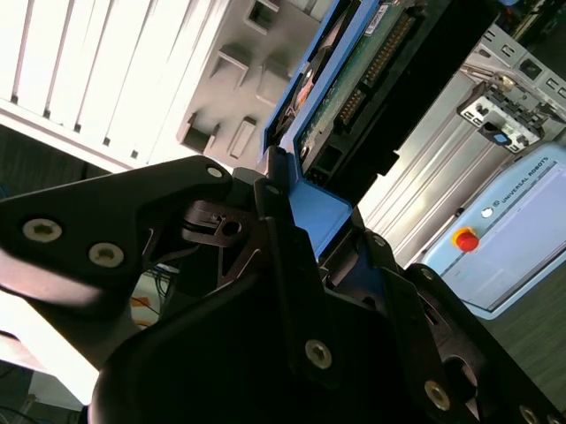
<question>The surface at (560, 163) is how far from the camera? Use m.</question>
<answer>The camera is 0.475m from the surface at (560, 163).</answer>
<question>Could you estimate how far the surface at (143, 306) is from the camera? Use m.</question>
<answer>Maybe 1.582m.</answer>
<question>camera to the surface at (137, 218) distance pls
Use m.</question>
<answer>The surface at (137, 218) sits about 0.083m away.</answer>
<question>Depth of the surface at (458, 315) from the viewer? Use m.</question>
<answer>It's roughly 0.107m from the lens.</answer>
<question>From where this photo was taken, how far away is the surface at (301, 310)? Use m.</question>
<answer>Its depth is about 0.075m.</answer>
